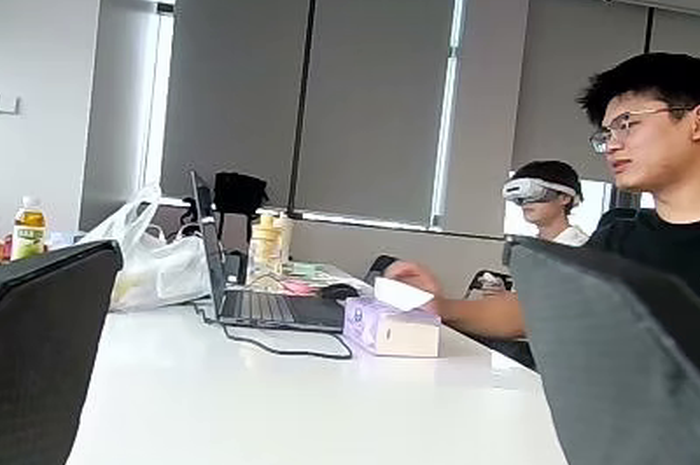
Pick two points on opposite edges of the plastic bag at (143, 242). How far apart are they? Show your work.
Physical size ≈ 17.9 cm
Opposite edges: (126, 203), (169, 302)
Size in the image = sqrt((169 - 126)^2 + (302 - 203)^2) = 108 px
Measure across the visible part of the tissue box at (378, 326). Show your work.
Physical size ≈ 14.1 cm
Opposite edges: (345, 320), (438, 339)
Size in the image = sqrt((438 - 345)^2 + (339 - 320)^2) = 95 px
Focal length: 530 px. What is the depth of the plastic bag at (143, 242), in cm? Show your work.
Distance from the camera = focal length * physical size / size in the image = 530 * 17.9 / 108 = 87.8 cm
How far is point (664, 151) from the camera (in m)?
0.857
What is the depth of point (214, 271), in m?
0.869
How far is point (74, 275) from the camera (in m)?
0.084
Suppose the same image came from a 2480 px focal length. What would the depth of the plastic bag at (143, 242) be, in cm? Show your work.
Distance from the camera = focal length * physical size / size in the image = 2480 * 17.9 / 108 = 411.0 cm
